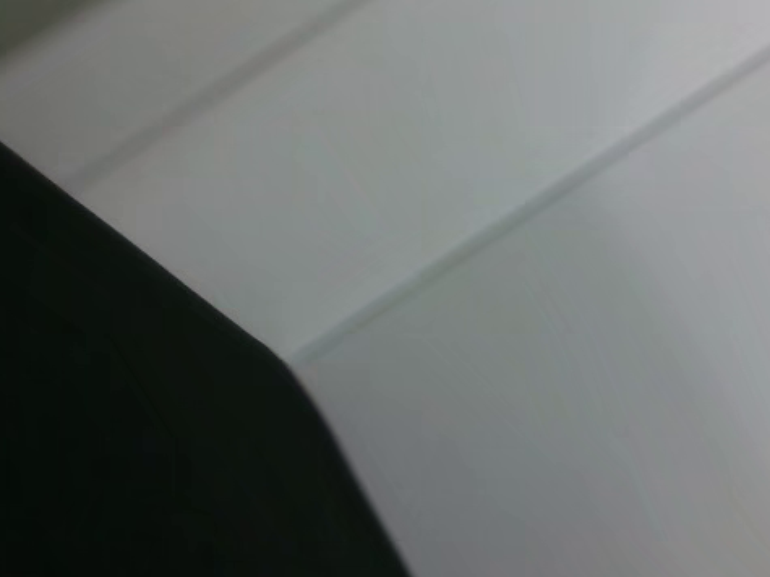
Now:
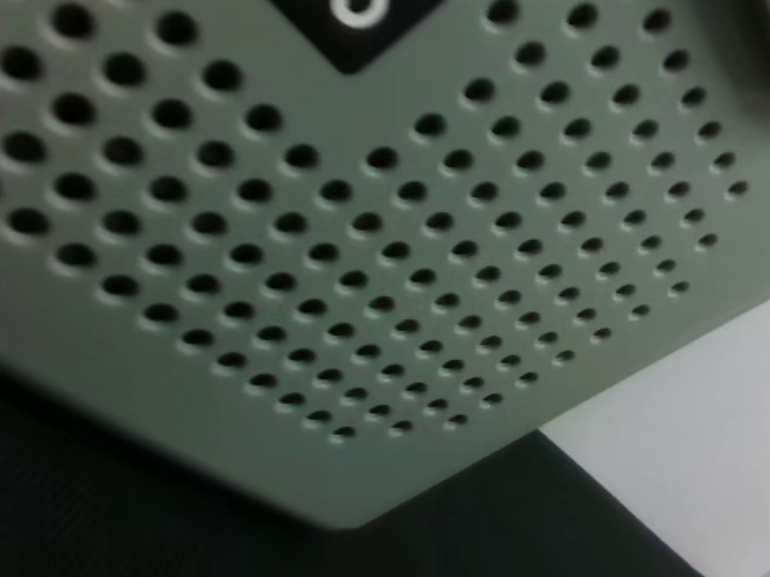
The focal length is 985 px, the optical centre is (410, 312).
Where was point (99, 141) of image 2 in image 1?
out of view
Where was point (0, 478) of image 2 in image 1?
out of view
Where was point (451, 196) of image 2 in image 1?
out of view
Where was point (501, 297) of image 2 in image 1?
out of view
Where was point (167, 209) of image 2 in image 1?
out of view
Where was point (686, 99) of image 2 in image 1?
out of view
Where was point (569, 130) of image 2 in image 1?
out of view
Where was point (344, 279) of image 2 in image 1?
out of view
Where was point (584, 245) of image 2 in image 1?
out of view
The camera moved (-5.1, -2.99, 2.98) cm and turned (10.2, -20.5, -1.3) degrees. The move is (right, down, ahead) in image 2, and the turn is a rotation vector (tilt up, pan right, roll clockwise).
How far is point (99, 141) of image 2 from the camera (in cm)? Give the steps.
Same point in image 1: out of view, so can't triangulate
Depth by eye ≈ 15.4 cm
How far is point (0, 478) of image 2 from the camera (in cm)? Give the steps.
Same point in image 1: out of view, so can't triangulate
Depth by eye ≈ 18.2 cm
